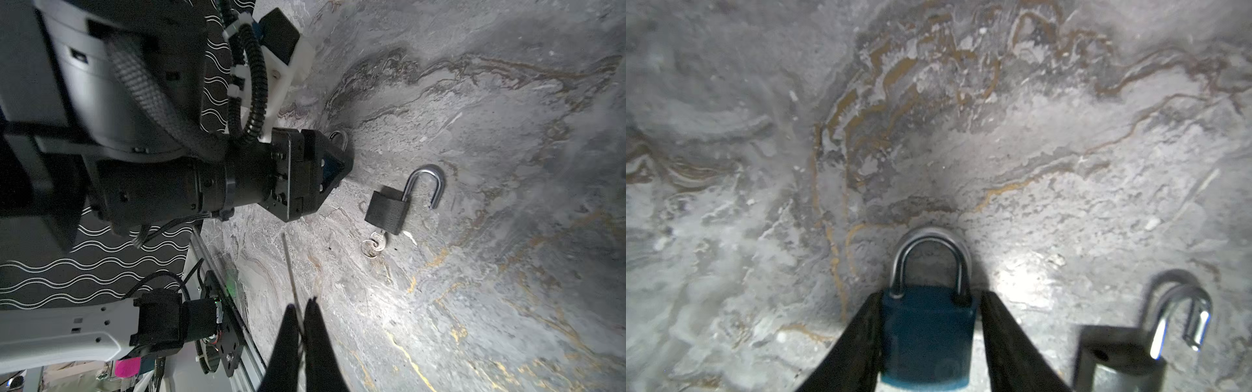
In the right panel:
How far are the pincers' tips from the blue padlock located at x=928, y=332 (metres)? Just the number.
0.012
